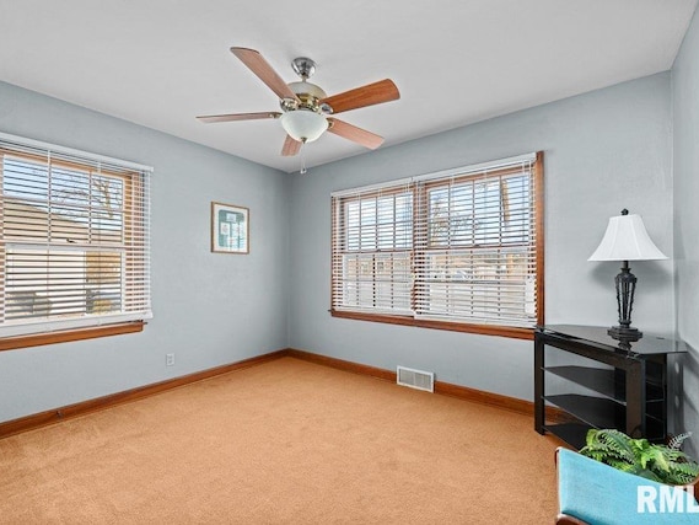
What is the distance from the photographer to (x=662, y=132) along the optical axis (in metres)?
2.40

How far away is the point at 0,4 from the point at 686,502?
365cm

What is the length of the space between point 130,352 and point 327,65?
118 inches

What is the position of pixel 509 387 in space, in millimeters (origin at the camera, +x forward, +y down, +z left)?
(3061, 1072, -1368)

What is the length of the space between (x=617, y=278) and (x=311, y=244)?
3.30 meters

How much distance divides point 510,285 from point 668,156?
139 centimetres

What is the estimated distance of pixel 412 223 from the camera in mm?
3777

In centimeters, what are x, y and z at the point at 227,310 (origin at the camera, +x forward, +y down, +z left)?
(423, 55, 139)

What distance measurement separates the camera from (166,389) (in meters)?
3.63

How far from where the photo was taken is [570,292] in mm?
2765

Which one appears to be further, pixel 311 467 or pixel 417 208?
pixel 417 208

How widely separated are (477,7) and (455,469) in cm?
257

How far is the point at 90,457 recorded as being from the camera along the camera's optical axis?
7.75 ft

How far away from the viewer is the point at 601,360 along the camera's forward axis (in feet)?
6.96

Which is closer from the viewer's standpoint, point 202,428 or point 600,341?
point 600,341

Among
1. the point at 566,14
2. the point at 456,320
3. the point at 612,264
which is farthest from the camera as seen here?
the point at 456,320

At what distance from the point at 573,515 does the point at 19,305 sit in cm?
359

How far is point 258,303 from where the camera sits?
4.59 meters

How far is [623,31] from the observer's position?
79.1 inches

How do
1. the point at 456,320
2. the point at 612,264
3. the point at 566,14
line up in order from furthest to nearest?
the point at 456,320 → the point at 612,264 → the point at 566,14

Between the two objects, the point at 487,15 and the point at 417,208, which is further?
the point at 417,208

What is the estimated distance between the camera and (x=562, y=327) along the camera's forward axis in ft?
8.44

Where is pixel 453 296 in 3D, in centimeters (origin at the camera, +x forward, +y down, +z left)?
(344, 33, -100)
